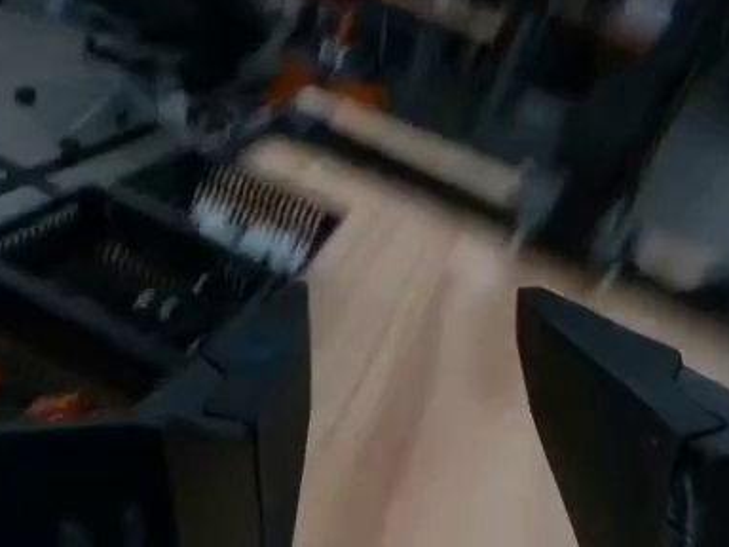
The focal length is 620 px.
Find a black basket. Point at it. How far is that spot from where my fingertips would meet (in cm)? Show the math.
Where the fingertips would meet: pixel (443, 318), depth ≈ 11.0 cm
Black basket: pixel (240, 207), depth ≈ 51.8 cm
Forward = object depth - fingertip depth = 51.8 - 11.0 = 40.8 cm
Right of the fingertips ≈ -13.3 cm
Down from the fingertips ≈ -2.2 cm
Straight-line distance = √(forward² + right² + down²) = √(40.8² + (-13.3)² + (-2.2)²) = 43.0 cm
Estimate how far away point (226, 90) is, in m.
1.977
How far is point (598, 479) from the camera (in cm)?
7.9
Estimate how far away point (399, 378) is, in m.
0.430
